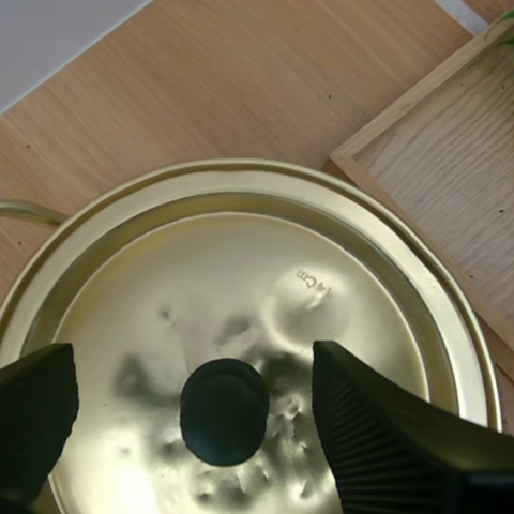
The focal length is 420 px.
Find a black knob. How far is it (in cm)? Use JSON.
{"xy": [225, 411], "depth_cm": 10.9}
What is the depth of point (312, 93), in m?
0.233
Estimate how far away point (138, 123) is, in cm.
23.3
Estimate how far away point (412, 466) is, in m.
0.060
